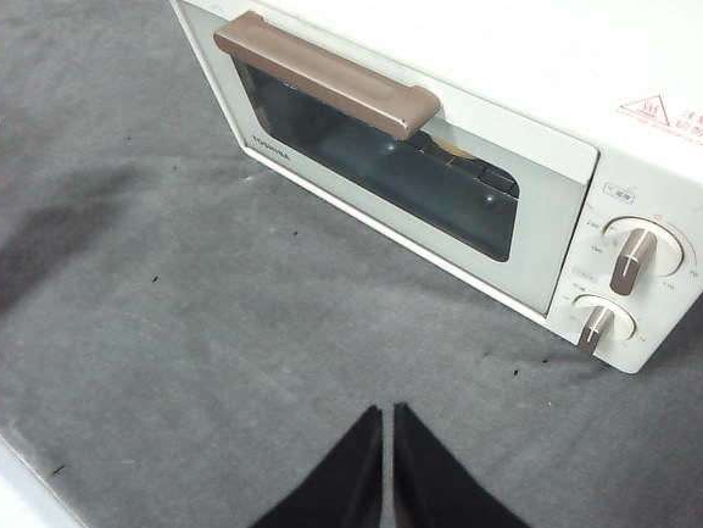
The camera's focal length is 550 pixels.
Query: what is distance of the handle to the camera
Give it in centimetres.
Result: 26cm
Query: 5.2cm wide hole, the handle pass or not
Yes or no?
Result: yes
